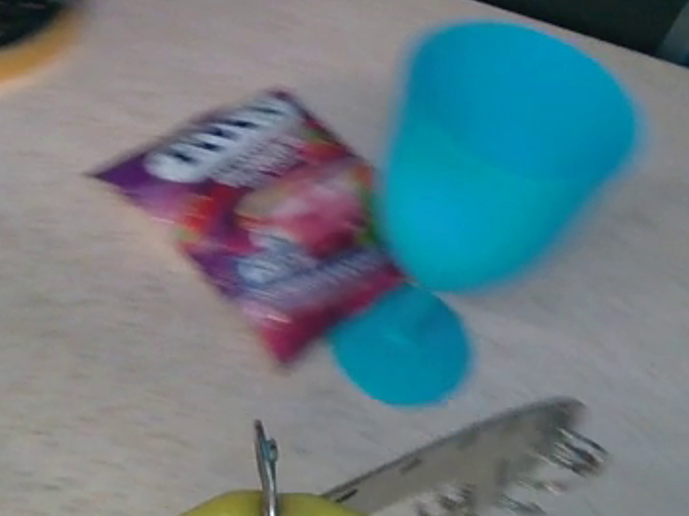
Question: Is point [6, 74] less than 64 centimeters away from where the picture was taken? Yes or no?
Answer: Yes.

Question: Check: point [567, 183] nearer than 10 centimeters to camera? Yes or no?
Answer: No.

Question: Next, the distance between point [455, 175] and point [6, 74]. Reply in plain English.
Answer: It comes to 33.1 centimeters.

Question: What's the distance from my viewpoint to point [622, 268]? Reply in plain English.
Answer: Point [622, 268] sits about 46.2 centimeters away.

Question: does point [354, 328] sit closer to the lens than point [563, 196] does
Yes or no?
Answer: No.

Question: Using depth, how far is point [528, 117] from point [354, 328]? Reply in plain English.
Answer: Approximately 14.6 centimeters.

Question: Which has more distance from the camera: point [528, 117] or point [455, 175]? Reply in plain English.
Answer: Point [528, 117] is farther.

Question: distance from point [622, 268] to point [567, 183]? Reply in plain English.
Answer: Roughly 23.6 centimeters in a straight line.

